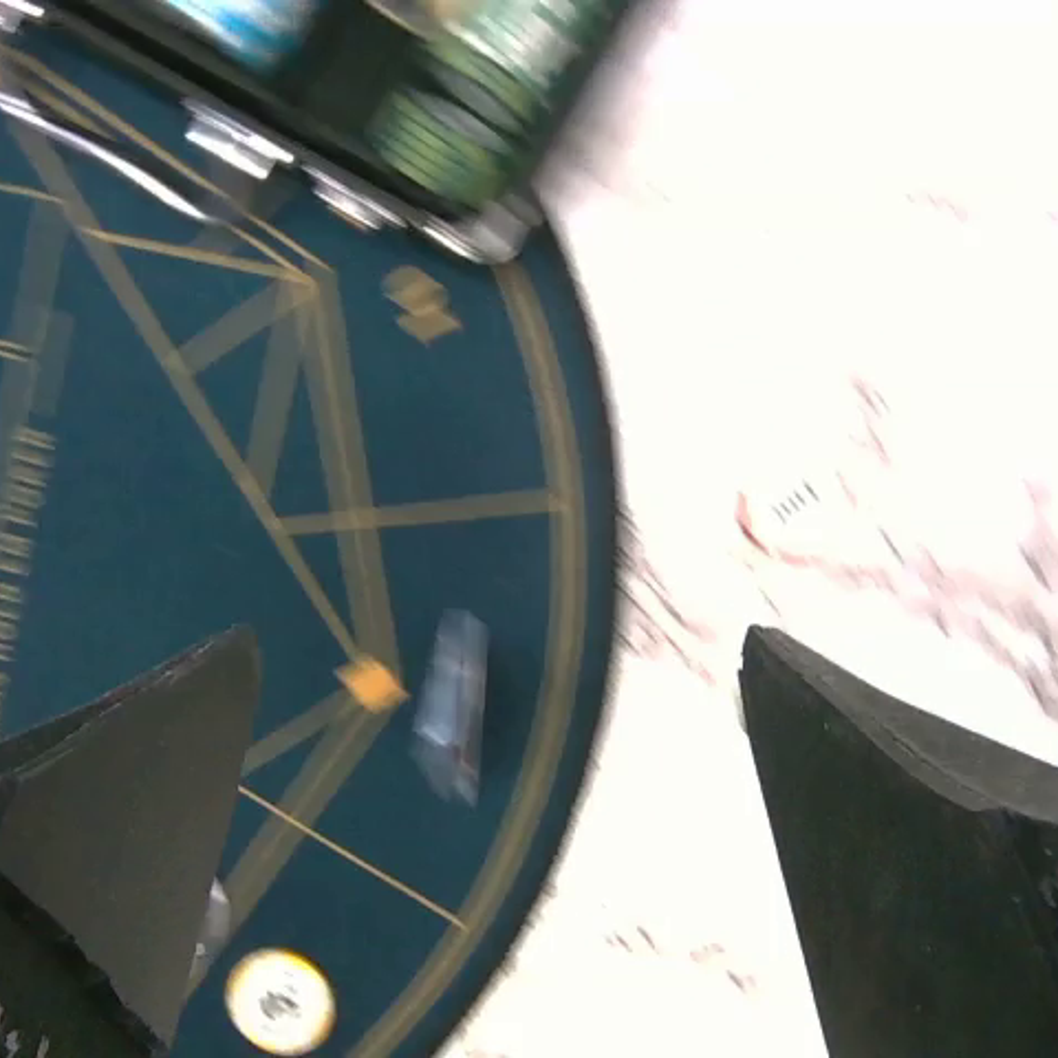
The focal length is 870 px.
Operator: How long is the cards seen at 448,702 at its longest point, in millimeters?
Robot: 73 mm
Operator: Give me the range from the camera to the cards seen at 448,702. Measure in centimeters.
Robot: 33.0 cm
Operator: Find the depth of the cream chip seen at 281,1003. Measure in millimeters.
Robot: 339 mm
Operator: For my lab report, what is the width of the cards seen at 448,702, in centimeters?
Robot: 2.5 cm
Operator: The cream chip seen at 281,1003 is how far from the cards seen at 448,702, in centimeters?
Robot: 14.0 cm
